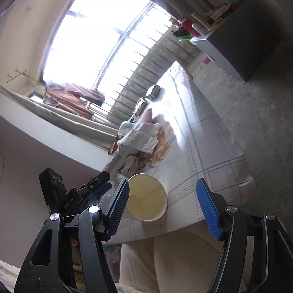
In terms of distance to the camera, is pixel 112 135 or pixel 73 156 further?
pixel 112 135

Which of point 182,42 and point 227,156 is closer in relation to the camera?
point 227,156

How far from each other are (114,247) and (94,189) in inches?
54.08

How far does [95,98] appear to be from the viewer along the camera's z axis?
77.54 inches

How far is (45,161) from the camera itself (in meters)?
1.189

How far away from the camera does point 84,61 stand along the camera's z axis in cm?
179.0

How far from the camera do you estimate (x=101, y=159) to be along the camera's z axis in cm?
140.6

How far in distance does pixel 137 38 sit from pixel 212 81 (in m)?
1.333

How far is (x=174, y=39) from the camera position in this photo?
60.12 inches

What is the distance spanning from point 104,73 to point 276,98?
2.221 meters

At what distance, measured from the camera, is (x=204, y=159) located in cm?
17.3

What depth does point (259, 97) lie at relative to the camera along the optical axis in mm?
549

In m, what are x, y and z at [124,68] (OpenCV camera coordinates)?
(-0.374, -1.207, 1.894)

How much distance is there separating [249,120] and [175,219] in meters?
0.696

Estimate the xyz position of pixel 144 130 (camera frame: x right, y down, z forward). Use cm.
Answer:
(-0.6, -4.0, 36.0)

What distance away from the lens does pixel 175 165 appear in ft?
0.727

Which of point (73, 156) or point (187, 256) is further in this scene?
point (73, 156)
